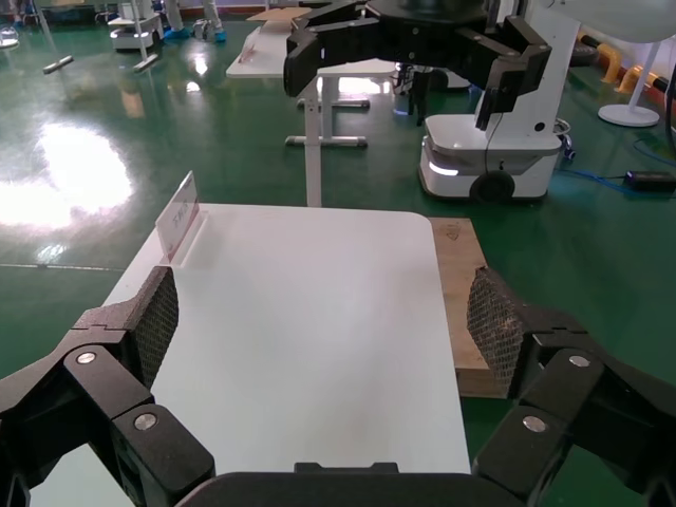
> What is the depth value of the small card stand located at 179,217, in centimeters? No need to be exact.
87 centimeters
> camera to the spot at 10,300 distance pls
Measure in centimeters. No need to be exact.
185 centimeters
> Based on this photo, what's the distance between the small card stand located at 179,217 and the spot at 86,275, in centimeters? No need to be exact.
144 centimeters
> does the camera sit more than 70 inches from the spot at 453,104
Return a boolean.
true
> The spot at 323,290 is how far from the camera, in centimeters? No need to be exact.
80 centimeters
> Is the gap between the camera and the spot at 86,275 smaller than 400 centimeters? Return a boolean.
true
